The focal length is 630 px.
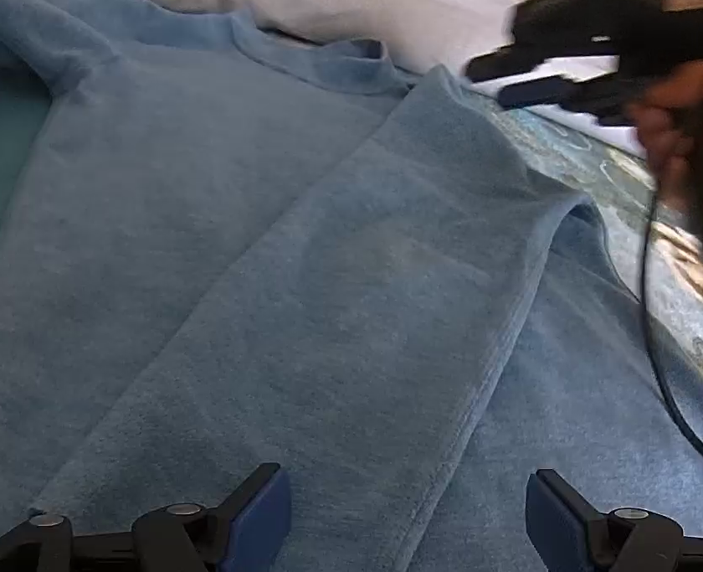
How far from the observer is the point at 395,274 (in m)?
0.257

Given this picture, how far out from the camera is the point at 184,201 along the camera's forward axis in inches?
9.51

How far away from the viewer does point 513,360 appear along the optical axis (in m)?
0.243

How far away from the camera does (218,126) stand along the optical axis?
0.992 feet

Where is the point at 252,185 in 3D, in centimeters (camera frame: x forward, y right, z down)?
(27.2, -4.4, -4.4)

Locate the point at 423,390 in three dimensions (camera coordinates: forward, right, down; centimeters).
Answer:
(20.8, 2.4, 3.5)

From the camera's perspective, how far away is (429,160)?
1.152 feet

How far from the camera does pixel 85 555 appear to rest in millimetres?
86

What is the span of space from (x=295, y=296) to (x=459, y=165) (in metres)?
0.177

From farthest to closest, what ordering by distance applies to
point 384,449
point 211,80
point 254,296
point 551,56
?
point 211,80 → point 551,56 → point 254,296 → point 384,449

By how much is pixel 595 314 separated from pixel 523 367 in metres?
0.084

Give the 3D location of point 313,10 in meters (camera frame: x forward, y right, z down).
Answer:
(0.458, -0.033, -0.216)

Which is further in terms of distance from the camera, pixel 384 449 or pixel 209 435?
pixel 384 449

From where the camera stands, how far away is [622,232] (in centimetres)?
42.1

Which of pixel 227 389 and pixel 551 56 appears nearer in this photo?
pixel 227 389

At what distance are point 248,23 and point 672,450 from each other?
38.0 cm

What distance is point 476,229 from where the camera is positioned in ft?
0.997

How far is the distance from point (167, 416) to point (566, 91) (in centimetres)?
27.9

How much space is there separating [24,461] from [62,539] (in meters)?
0.056

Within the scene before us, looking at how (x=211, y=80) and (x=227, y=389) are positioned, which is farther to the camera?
(x=211, y=80)

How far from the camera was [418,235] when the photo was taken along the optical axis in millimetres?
287

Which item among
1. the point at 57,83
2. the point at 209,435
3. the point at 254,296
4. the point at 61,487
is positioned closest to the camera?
the point at 61,487

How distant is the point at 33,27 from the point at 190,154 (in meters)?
0.100
